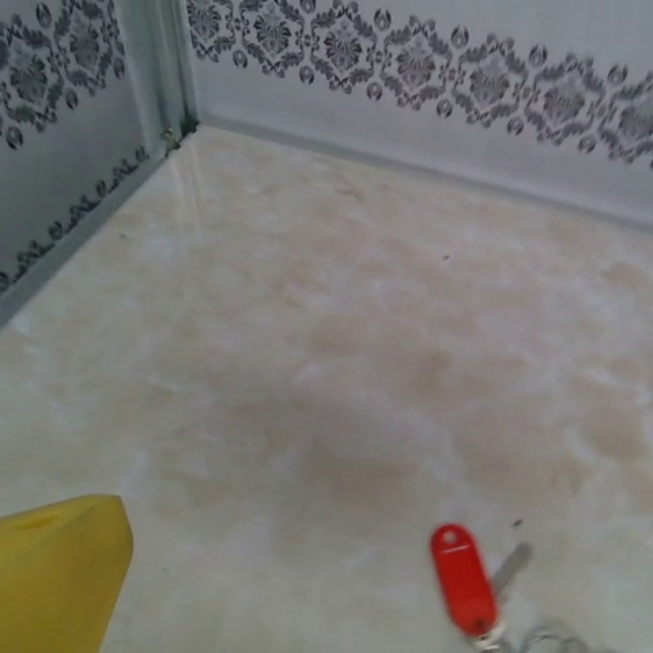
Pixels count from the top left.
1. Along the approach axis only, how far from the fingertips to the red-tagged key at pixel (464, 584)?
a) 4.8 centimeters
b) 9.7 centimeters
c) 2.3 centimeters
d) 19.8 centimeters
b)
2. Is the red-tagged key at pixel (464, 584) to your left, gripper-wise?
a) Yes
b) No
b)
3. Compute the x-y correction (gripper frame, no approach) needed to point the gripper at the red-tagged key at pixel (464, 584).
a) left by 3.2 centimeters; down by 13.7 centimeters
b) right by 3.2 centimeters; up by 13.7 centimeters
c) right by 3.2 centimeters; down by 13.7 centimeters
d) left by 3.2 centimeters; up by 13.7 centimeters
c)
